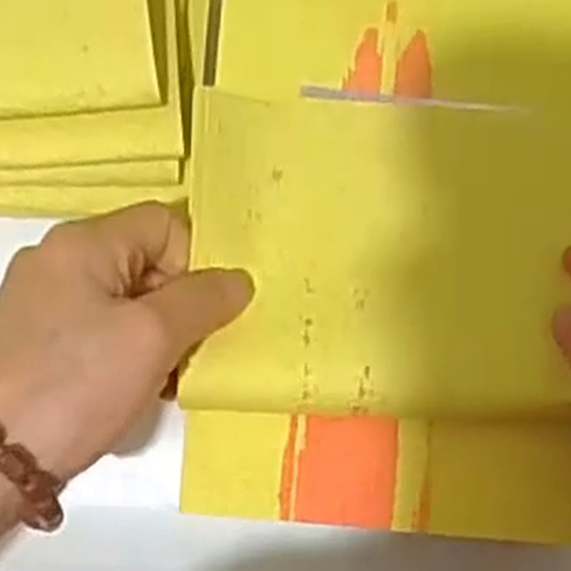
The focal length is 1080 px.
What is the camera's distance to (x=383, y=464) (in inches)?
14.48

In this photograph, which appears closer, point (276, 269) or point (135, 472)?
point (276, 269)

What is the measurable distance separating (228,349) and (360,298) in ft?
0.156

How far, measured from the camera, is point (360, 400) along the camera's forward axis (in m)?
0.355

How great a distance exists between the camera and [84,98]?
390mm

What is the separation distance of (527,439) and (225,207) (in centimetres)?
13.6

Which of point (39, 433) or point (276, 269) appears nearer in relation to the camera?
point (39, 433)

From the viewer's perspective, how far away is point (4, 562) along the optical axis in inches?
16.45

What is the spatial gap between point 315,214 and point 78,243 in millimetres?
87

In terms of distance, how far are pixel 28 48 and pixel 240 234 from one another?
10.0cm

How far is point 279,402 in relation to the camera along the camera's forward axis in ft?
1.161

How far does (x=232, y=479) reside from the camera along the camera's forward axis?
0.364m

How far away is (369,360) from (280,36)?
0.120 metres

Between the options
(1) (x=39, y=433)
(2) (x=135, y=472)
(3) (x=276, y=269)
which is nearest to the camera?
(1) (x=39, y=433)

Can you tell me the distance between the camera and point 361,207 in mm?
377

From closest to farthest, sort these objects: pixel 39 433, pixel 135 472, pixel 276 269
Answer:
1. pixel 39 433
2. pixel 276 269
3. pixel 135 472

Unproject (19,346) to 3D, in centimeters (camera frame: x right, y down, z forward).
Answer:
(-7.6, 1.8, 31.4)

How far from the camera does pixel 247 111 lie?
384mm

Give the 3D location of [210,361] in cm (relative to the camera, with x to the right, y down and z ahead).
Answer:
(-2.4, 2.5, 35.5)

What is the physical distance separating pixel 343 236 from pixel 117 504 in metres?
0.140

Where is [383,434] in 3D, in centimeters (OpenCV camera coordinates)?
(3.4, 5.1, 37.0)

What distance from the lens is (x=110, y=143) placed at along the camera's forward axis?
0.402 m

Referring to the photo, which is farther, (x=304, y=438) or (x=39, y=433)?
(x=304, y=438)
